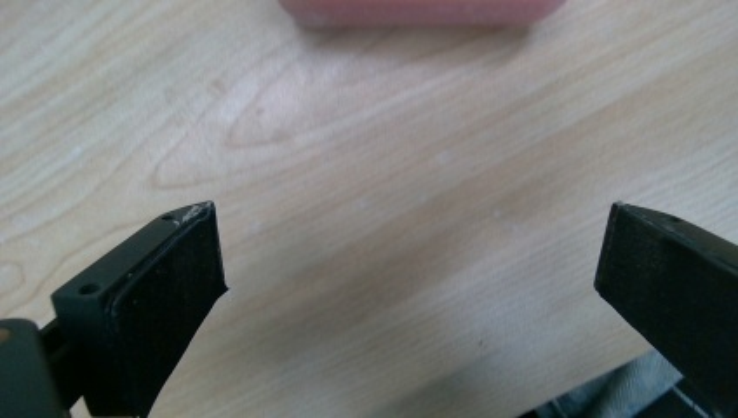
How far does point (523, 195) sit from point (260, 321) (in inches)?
3.67

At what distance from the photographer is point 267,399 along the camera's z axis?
12.7cm

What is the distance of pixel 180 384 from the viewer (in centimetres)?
12.8

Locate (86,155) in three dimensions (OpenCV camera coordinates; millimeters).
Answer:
(-90, -17, 119)

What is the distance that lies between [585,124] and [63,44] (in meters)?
0.16

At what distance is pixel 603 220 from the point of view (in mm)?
117

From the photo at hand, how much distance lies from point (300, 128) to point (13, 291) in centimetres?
11.1

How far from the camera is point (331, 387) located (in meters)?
0.13

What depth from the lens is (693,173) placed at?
0.12 meters

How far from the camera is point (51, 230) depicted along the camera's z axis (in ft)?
0.40

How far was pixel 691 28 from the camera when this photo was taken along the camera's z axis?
111 millimetres

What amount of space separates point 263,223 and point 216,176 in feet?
0.07

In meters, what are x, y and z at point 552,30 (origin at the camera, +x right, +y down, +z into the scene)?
(0.055, -0.053, 0.112)

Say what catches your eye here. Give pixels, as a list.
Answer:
- soap [418,9]

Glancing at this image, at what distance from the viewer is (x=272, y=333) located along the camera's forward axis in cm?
12.4
